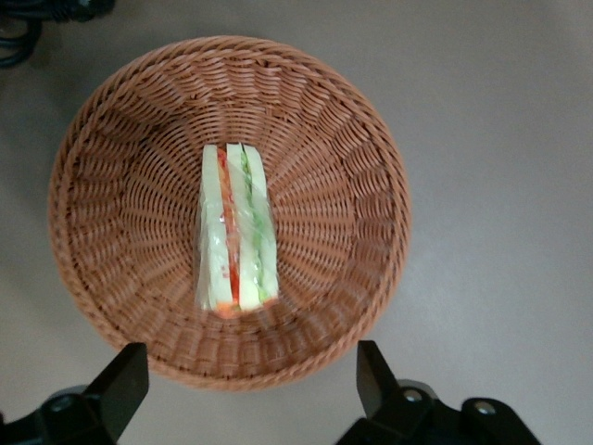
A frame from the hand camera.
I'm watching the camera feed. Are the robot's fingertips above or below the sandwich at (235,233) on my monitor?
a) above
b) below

b

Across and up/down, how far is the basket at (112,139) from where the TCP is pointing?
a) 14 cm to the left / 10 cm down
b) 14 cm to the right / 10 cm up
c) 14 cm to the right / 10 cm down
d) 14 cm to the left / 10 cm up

d

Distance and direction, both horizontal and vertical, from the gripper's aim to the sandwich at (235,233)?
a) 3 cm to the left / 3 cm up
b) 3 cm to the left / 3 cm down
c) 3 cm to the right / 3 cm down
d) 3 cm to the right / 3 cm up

a

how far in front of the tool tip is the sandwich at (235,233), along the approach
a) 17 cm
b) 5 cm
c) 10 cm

c

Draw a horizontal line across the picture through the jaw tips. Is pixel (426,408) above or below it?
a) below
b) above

a

